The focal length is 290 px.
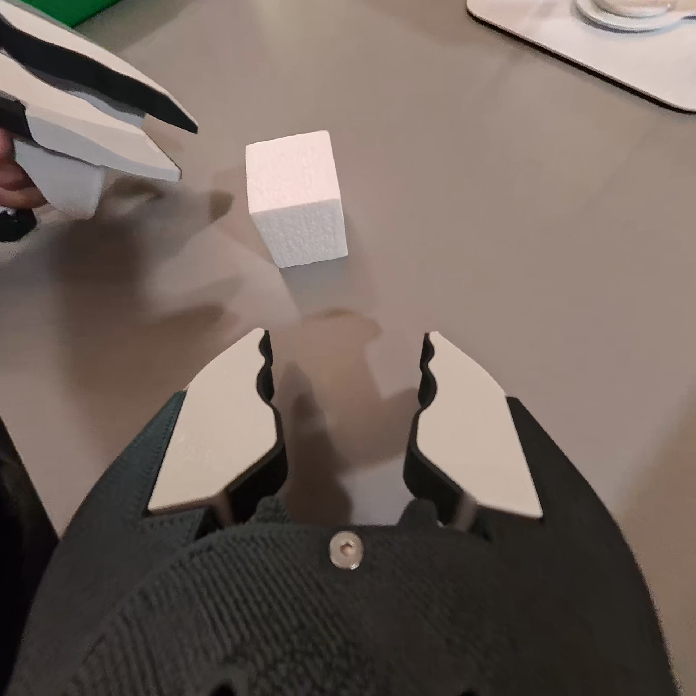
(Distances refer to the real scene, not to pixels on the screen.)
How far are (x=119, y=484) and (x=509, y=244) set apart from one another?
0.217m

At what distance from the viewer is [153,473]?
2.60 inches

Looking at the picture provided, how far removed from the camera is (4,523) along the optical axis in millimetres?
189

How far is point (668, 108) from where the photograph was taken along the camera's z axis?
0.210 m

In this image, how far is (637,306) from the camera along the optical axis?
166 millimetres

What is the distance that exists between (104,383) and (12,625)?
148 millimetres

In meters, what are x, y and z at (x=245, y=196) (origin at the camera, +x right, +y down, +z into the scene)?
(-0.076, -0.112, 0.215)

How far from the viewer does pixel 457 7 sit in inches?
10.49

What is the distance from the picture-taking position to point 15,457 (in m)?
0.198

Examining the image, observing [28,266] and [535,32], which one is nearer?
[28,266]

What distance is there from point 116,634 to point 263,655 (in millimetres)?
21

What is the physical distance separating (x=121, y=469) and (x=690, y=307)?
266 mm

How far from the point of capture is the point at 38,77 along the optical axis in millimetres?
158

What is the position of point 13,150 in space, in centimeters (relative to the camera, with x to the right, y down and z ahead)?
(-15.8, -9.3, 13.8)

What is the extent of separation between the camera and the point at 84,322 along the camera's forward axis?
0.629 ft

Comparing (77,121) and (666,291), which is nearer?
(77,121)

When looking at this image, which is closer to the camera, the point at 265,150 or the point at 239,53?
the point at 265,150
